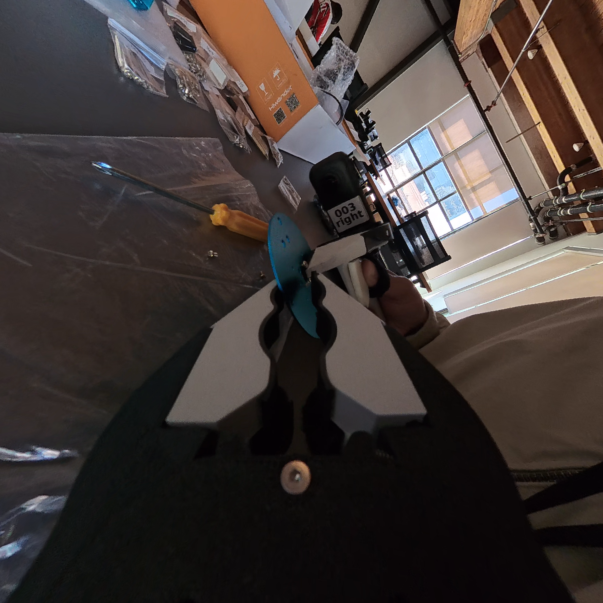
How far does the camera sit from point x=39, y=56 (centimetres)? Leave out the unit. 13.6
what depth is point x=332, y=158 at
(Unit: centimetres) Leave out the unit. 25.5
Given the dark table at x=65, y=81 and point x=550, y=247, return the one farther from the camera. point x=550, y=247
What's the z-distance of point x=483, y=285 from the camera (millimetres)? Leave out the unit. 4714
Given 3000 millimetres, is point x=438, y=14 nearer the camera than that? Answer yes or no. No.
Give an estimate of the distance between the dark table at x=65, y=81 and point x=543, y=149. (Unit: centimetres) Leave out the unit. 668.3
